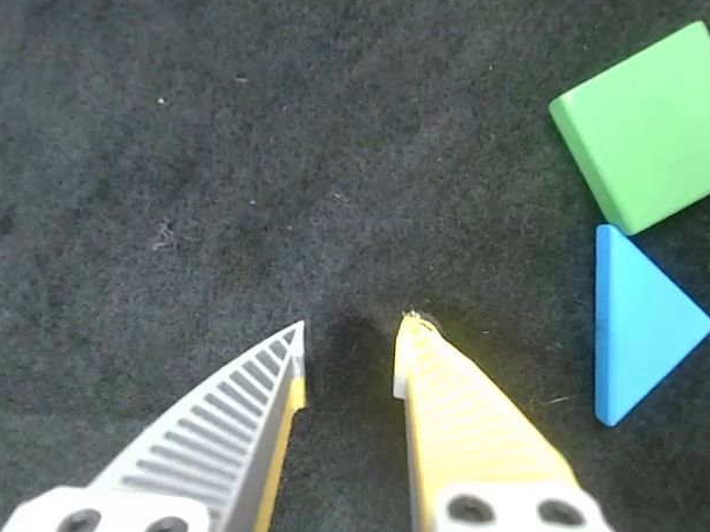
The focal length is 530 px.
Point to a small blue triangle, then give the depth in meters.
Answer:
(640, 323), 0.123 meters

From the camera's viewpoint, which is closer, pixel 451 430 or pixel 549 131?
pixel 451 430

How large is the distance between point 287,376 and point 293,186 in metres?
0.047

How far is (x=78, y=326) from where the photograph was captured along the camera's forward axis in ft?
0.438

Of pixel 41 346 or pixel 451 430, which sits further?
pixel 41 346

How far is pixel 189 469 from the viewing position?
82 millimetres

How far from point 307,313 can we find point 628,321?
0.074 meters

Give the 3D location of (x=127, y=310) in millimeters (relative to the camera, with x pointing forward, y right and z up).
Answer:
(133, -58, -11)

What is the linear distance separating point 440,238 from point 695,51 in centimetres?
6.7

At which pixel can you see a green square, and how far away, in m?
[646, 126], 0.116 m

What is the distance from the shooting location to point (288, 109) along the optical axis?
0.126 metres

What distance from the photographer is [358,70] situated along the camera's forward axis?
0.409 ft

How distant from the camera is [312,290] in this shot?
13.1 cm

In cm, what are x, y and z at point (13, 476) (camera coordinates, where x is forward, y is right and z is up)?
(13.9, -9.1, -5.6)

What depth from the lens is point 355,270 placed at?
13.0cm

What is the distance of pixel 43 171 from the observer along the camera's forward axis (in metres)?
0.129

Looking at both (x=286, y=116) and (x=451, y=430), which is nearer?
(x=451, y=430)

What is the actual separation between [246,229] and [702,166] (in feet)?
0.339

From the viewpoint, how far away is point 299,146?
12.7 centimetres
